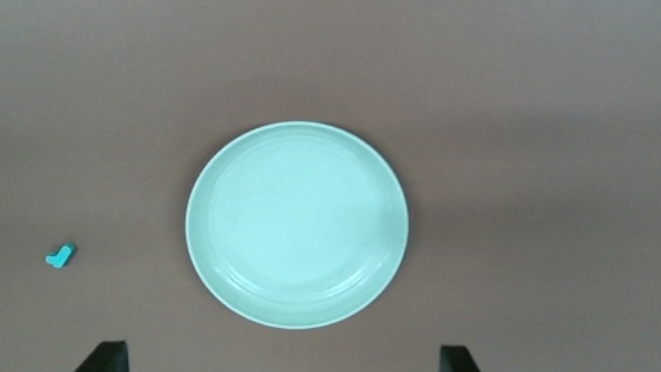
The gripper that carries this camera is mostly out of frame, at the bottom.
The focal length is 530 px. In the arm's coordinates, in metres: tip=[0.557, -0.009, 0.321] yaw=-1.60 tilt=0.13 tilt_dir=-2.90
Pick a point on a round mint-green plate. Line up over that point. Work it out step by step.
Round mint-green plate: pixel (298, 222)
Spot straight below the gripper: (295, 145)
Offset right in the picture ≈ 0.001 m
Offset up in the picture ≈ -0.074 m
Picture right, in the arm's axes = (cos(yaw), sin(yaw)) = (cos(-1.60), sin(-1.60)) = (-0.029, -1.000)
Picture up, in the arm's axes = (-sin(yaw), cos(yaw)) = (1.000, -0.029)
Move = offset right × picture right + offset up × picture up = 0.001 × (-0.029, -1.000) + (-0.074) × (1.000, -0.029) = (-0.074, 0.001) m
Target = tip + move = (0.557, -0.009) + (-0.074, 0.001) = (0.483, -0.008) m
Length of the move = √((-0.074)² + 0.001²) = 0.074 m
Already lined up (within 0.02 m)? 0.074 ≥ 0.02, so no
